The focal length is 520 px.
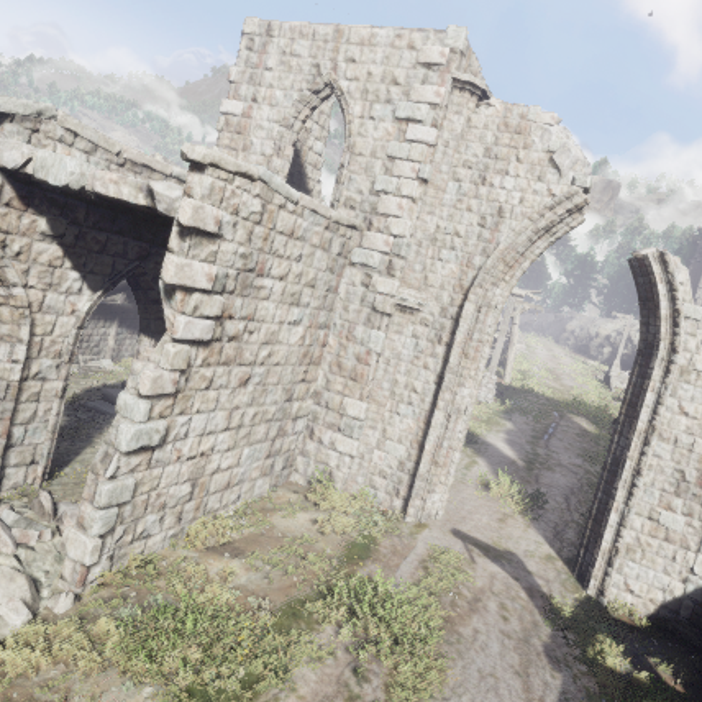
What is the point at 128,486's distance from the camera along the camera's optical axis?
320 inches

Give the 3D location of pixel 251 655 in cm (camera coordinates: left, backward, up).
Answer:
(128, -722, -402)

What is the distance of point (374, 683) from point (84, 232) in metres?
8.84

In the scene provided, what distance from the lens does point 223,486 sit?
10369 mm

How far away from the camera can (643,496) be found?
9756 millimetres

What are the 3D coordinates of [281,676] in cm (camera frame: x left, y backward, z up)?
(86, -693, -414)

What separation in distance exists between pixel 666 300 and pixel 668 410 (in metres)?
2.10

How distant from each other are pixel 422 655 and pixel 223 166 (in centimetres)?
772

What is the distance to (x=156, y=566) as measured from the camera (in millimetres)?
8767

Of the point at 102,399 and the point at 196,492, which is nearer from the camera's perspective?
the point at 196,492

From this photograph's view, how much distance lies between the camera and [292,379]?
11.4m

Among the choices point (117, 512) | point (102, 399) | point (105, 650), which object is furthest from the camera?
point (102, 399)

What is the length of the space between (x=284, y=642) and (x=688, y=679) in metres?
6.58

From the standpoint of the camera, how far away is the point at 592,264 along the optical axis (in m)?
74.5

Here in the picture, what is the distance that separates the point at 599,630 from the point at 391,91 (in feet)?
38.3

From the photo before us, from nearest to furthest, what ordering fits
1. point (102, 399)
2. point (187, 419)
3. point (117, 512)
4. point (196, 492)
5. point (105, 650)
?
point (105, 650)
point (117, 512)
point (187, 419)
point (196, 492)
point (102, 399)

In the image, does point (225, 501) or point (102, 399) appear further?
point (102, 399)

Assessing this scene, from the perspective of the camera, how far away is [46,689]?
6.43m

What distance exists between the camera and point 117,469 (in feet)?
26.2

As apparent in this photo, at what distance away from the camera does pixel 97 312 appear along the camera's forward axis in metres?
20.5

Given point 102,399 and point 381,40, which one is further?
point 102,399

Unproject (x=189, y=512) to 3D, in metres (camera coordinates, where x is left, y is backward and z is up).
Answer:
(2.82, -9.70, -2.85)

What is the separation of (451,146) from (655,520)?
8698 mm
